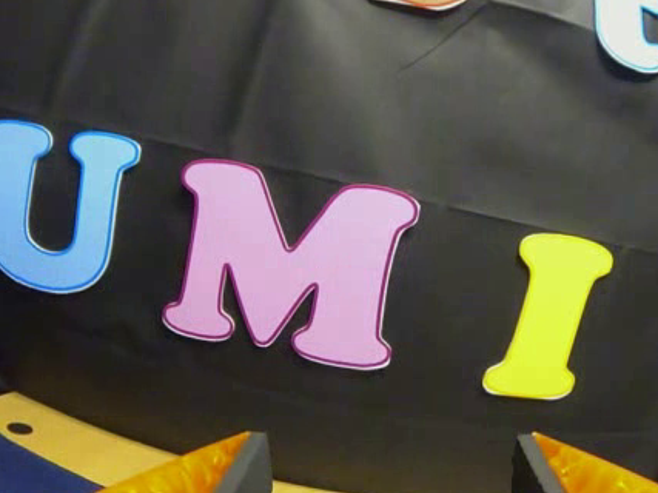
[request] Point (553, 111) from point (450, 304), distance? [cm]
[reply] 39.1 centimetres
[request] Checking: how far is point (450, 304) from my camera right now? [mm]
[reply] 722 millimetres
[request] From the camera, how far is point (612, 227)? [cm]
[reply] 71.5 centimetres
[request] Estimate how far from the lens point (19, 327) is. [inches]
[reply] 28.4 inches
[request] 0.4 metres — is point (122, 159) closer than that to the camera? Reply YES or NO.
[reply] NO
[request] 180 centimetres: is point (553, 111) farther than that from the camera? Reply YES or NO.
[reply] NO
